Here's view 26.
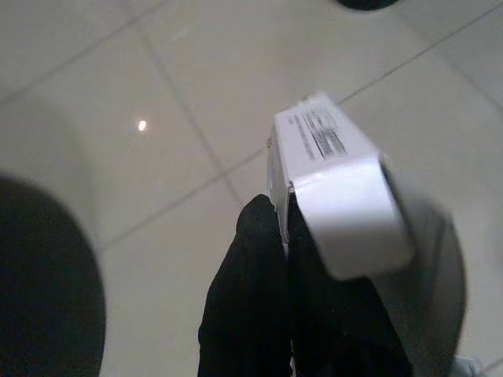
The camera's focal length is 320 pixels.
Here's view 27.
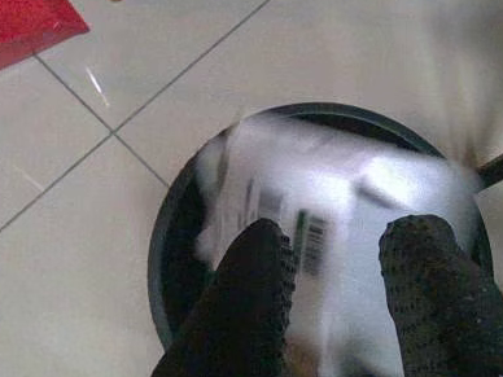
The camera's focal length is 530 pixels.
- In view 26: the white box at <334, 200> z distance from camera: 2.8 inches
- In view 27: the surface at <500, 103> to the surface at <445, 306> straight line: 27.1 inches
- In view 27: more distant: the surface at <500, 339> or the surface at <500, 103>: the surface at <500, 103>
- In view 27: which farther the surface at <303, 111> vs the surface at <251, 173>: the surface at <303, 111>
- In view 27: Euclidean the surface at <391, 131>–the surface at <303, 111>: 2.8 inches
